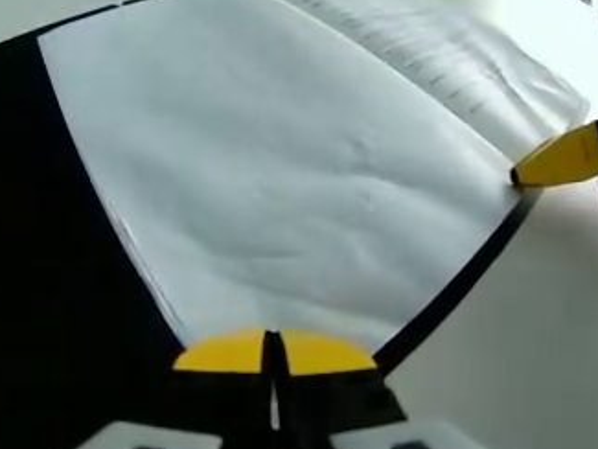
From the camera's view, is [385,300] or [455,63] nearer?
[385,300]

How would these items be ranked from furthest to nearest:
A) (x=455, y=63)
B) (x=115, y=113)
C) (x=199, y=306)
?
(x=455, y=63)
(x=115, y=113)
(x=199, y=306)

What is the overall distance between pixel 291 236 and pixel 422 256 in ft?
0.18

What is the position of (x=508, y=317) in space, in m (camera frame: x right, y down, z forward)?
(0.090, 0.044, 0.147)

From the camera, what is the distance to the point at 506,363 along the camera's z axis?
0.442 feet

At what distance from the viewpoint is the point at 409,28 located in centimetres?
27.1

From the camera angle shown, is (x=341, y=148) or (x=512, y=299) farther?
(x=341, y=148)

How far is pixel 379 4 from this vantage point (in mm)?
295

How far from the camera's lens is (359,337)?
13.4 centimetres

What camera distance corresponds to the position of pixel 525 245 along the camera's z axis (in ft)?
0.56

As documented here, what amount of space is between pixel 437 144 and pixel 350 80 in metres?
0.07

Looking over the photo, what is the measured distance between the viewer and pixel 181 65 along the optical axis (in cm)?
20.9

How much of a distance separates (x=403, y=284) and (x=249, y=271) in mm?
60

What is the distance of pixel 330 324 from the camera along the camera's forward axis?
0.443 feet

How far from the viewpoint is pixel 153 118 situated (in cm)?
18.2

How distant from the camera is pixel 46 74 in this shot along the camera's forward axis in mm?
193

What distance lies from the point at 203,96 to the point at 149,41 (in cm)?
7.4

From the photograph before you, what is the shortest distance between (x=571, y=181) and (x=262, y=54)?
0.19 m

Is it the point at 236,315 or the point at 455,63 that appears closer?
the point at 236,315

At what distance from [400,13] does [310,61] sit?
0.427ft

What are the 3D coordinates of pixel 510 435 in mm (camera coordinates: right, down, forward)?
(81, 85, 117)

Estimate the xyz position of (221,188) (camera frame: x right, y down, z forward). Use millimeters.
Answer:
(-33, -15, 163)

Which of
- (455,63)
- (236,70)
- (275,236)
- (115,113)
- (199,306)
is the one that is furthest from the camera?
(455,63)
